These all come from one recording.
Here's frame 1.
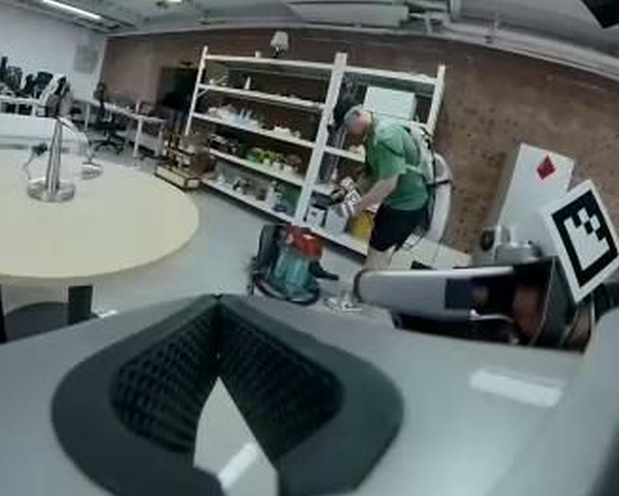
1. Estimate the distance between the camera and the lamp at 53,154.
1.9 feet, roughly.
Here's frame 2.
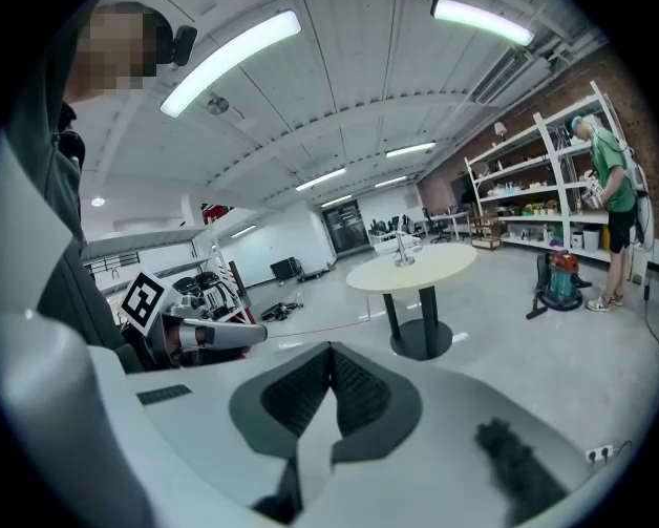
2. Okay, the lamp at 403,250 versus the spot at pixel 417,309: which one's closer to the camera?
The lamp at 403,250 sits closer.
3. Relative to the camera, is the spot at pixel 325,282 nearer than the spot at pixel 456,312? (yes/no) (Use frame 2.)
No
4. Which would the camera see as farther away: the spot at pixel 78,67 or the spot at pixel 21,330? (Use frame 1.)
The spot at pixel 78,67.
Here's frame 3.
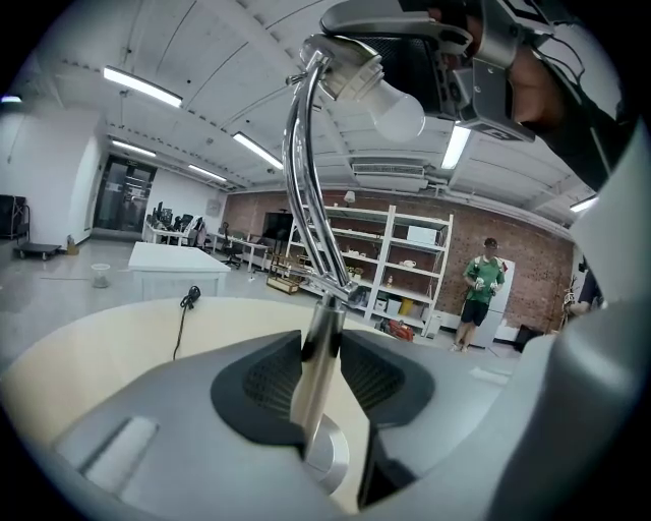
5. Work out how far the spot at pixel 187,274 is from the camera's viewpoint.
Estimated at 2.3 feet.
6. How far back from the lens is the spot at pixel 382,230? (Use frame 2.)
15.3 feet.
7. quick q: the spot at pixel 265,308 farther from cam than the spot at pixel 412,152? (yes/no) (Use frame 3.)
No
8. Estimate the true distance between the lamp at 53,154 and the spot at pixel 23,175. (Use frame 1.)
Close to 0.9 feet.
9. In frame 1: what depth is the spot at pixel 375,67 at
About 10.3 feet.
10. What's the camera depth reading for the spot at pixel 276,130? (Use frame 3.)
Estimated at 7.5 feet.
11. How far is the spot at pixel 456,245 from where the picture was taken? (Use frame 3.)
Around 8.3 feet.
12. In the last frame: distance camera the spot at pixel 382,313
I'd estimate 8.2 feet.
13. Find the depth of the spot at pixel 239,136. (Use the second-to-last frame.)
It's roughly 5.7 feet from the lens.
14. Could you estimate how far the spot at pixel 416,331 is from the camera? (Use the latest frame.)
7.7 feet or so.
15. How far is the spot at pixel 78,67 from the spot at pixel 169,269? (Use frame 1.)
approx 19.6 feet
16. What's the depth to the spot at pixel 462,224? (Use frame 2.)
Somewhere near 14.1 feet.
